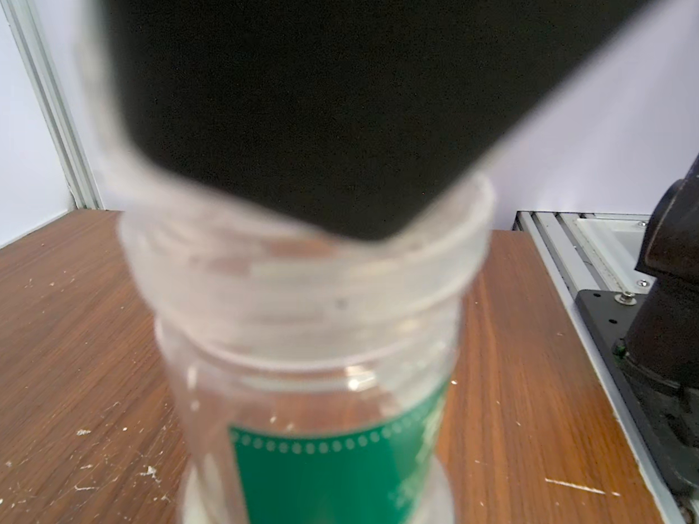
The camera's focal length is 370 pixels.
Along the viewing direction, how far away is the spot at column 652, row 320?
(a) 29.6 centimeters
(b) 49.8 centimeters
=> a
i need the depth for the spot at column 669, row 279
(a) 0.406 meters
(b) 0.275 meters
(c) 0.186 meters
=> b
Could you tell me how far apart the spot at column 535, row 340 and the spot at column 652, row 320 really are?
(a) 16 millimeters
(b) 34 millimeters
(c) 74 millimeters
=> c
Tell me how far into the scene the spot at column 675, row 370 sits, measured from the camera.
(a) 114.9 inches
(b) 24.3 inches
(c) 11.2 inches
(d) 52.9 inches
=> c
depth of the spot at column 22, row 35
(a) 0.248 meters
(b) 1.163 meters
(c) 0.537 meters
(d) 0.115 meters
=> c
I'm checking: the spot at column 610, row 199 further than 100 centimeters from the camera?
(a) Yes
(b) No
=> b
